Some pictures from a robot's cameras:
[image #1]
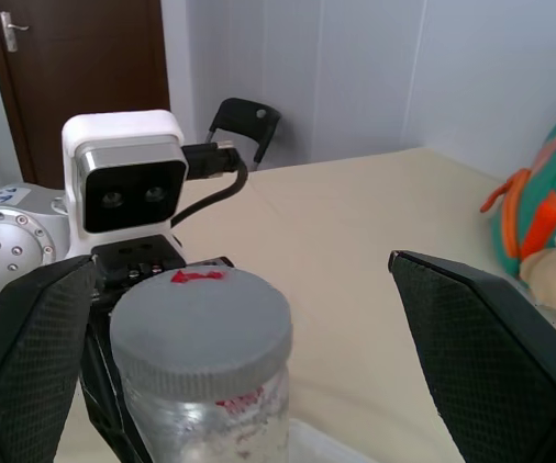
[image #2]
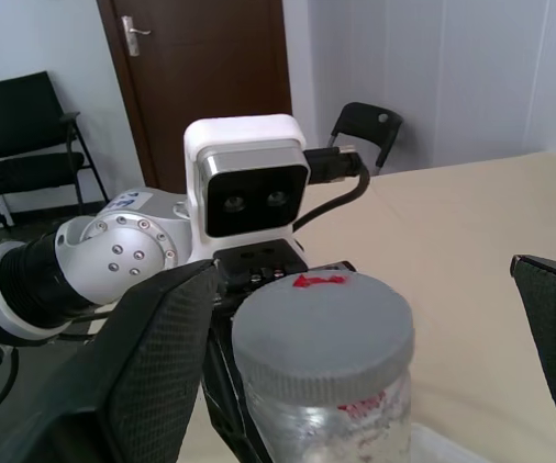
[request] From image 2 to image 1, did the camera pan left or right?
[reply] Right.
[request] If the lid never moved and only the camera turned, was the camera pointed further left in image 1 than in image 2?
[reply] No.
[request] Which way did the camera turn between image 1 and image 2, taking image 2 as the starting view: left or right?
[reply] Right.
